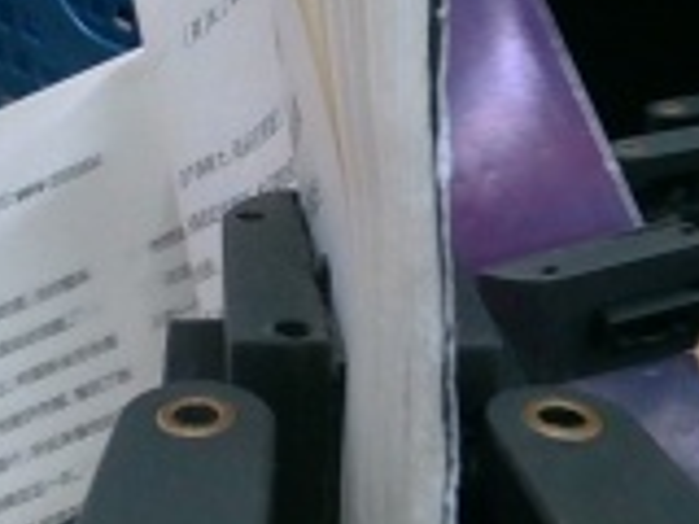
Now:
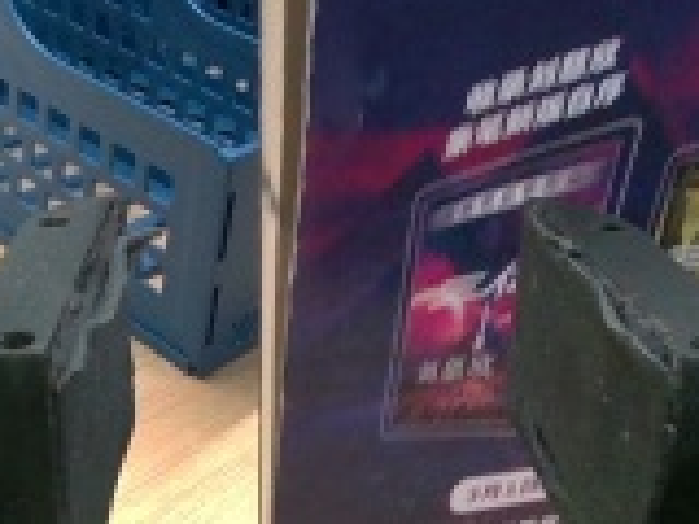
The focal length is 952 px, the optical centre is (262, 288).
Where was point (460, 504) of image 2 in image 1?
hidden
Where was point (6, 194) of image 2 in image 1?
out of view
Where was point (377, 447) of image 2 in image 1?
hidden
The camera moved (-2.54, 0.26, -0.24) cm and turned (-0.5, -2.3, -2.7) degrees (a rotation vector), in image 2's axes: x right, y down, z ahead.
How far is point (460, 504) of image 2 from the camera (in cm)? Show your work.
In image 1: hidden, so can't triangulate
Depth by eye ≈ 20.5 cm
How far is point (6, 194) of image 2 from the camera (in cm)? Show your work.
In image 1: out of view, so can't triangulate
Depth by eye ≈ 37.6 cm
